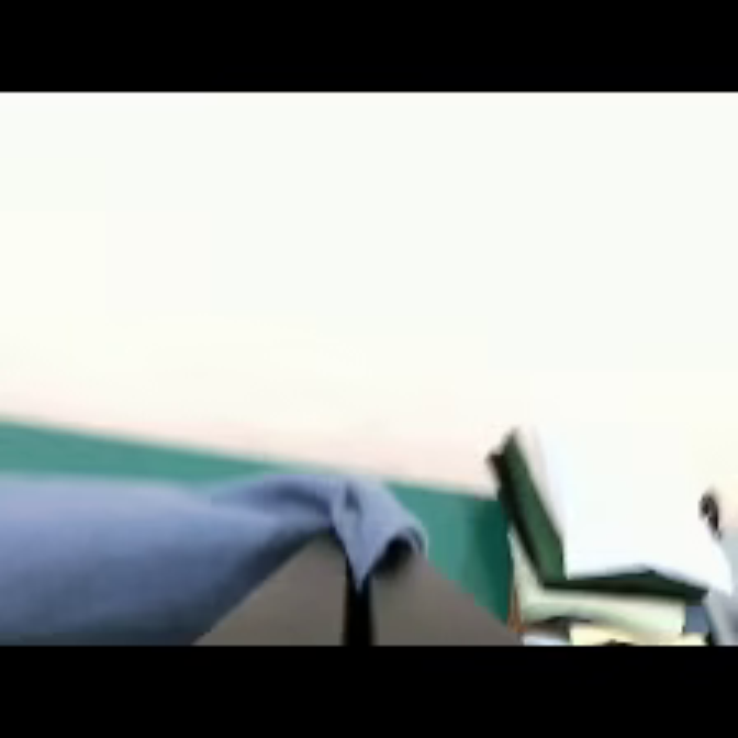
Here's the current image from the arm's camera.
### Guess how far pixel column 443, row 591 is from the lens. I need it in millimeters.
126 mm

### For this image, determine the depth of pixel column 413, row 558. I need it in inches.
5.6 in

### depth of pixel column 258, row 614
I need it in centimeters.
11.3 cm

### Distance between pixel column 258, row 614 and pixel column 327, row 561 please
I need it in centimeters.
2.5 cm

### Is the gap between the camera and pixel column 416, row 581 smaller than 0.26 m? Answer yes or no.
Yes

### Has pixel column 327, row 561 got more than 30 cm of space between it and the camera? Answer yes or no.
No

